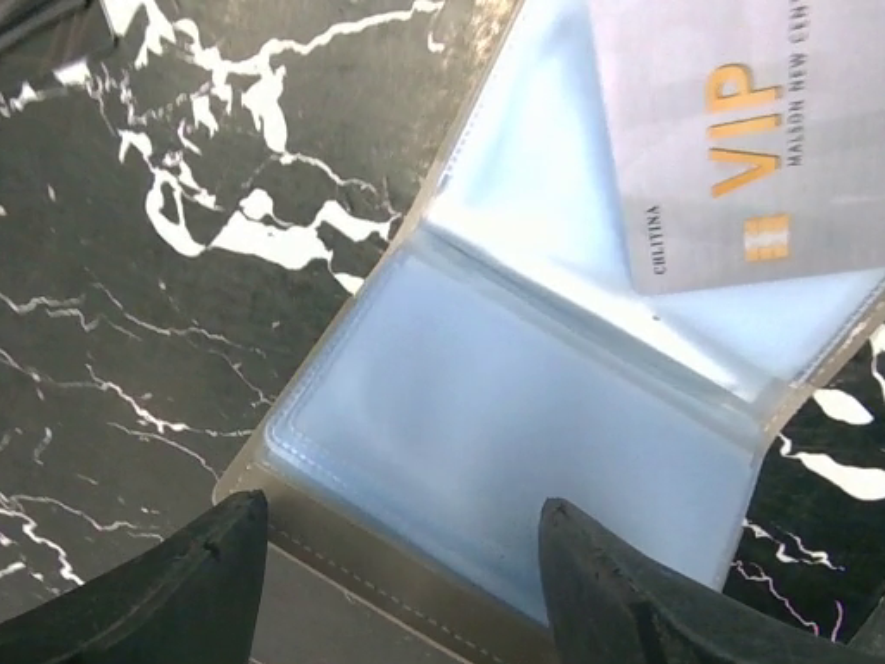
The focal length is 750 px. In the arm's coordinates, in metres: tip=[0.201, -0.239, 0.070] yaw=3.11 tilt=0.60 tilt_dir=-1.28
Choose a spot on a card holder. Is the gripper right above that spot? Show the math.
Card holder: pixel (506, 383)
Going straight down, the gripper lands at: (398, 506)
Error right in the picture ≈ 0.018 m
Error up in the picture ≈ 0.021 m
Picture right, in the arm's axes = (cos(yaw), sin(yaw)) = (cos(3.11), sin(3.11)) = (-1.000, 0.032)
Picture up, in the arm's axes = (-sin(yaw), cos(yaw)) = (-0.032, -1.000)
Move = error right × picture right + error up × picture up = 0.018 × (-1.000, 0.032) + 0.021 × (-0.032, -1.000) = (-0.019, -0.020) m
New position = tip + move = (0.201, -0.239) + (-0.019, -0.020) = (0.182, -0.259) m
Length of the move = √((-0.019)² + (-0.020)²) = 0.028 m
Lined up (within 0.02 m)? 0.028 ≥ 0.02, so no
